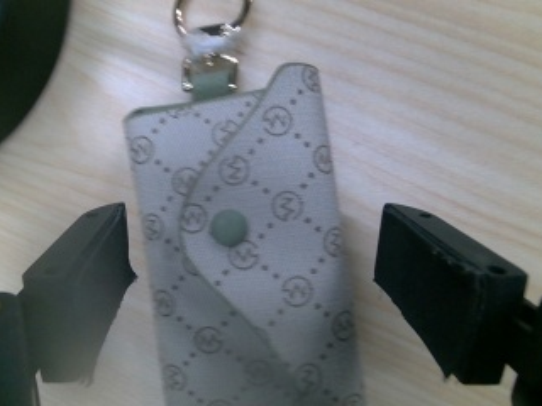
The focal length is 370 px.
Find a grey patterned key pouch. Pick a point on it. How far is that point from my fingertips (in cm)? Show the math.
Where the fingertips would meet: at (248, 224), depth ≈ 11.2 cm
Grey patterned key pouch: at (231, 154), depth ≈ 10.4 cm
Ahead = object depth − fingertip depth = 10.4 − 11.2 = -0.8 cm
Right of the fingertips ≈ -0.6 cm
Down from the fingertips ≈ -2.0 cm
Straight-line distance = √(ahead² + right² + down²) = √((-0.8)² + (-0.6)² + (-2.0)²) = 2.2 cm
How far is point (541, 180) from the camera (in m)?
0.117
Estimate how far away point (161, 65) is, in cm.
13.3
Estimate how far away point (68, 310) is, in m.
0.065
